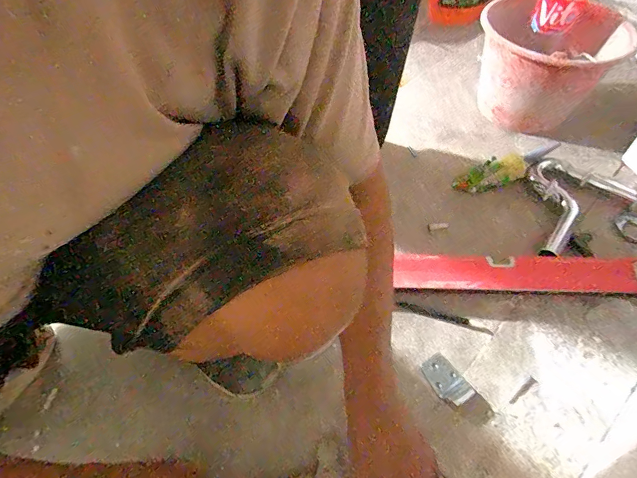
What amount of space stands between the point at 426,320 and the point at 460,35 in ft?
3.37

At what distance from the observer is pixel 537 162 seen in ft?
2.32

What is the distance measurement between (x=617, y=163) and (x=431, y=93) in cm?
42.7

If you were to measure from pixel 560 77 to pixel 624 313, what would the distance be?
1.338 ft

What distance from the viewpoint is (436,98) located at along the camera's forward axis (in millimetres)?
912

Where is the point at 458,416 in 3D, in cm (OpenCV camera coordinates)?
(18.7, 23.6, 50.7)

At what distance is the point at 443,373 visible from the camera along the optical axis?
1.761ft

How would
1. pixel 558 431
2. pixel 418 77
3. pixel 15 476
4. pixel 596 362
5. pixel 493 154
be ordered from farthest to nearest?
pixel 418 77 > pixel 493 154 > pixel 596 362 > pixel 558 431 > pixel 15 476

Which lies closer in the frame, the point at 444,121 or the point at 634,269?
the point at 634,269

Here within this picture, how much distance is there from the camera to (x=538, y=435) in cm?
49.2

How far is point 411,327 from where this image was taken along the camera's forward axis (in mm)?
573

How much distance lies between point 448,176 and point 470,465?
49.5 centimetres

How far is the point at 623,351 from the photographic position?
541mm

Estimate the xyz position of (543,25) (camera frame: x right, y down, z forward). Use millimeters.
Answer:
(470, -446, 764)

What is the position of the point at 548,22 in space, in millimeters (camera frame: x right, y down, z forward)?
(468, -442, 745)

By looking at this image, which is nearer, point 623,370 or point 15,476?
point 15,476

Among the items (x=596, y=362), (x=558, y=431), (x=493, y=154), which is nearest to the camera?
(x=558, y=431)

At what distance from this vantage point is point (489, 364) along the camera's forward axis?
0.55 m

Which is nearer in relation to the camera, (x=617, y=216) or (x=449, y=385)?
(x=449, y=385)

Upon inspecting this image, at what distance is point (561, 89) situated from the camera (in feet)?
2.17

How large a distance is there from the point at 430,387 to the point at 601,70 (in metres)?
0.59

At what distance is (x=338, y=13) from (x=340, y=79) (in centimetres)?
4.2

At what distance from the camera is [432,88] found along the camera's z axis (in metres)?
0.94
